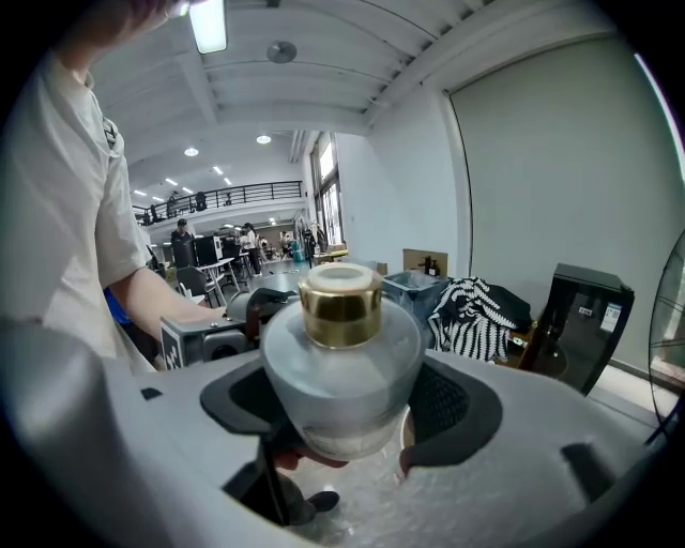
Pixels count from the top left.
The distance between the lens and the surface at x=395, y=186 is 1.773 m.
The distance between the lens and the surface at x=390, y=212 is 1.986 m.
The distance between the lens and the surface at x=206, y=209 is 5.497 m.
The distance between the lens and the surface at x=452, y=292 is 0.973 m.
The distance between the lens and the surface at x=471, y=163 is 1.059 m.
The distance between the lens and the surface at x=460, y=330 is 0.935 m.
